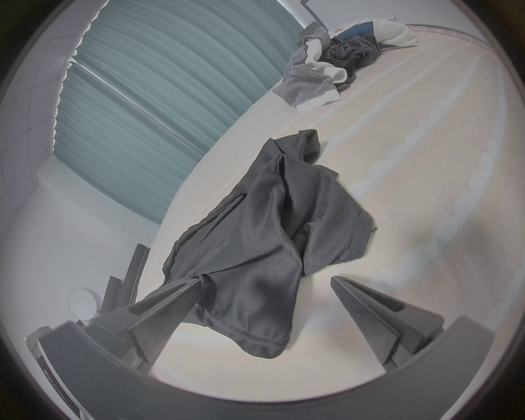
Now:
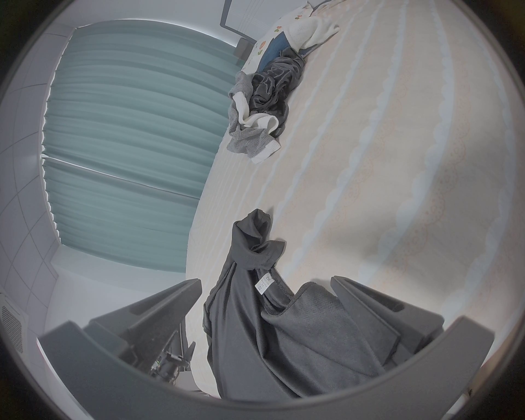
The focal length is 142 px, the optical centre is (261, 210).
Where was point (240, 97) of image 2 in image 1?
[316, 42]
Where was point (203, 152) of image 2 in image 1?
[228, 111]
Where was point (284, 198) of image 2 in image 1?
[343, 132]
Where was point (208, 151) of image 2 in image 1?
[234, 112]
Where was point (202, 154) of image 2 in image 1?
[226, 114]
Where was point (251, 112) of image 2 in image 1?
[321, 60]
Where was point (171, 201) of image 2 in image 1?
[176, 148]
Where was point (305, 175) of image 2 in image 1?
[376, 116]
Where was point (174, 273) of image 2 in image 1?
[148, 222]
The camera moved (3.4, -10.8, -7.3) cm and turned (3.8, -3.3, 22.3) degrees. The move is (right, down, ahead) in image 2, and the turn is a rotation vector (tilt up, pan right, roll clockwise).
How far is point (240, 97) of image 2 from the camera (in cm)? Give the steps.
Same point in image 1: (316, 42)
Lens distortion: too large to triangulate
Depth by eye ≈ 26.6 cm
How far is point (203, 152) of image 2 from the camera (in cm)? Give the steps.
Same point in image 1: (228, 111)
Lens distortion: too large to triangulate
Depth by eye ≈ 141.1 cm
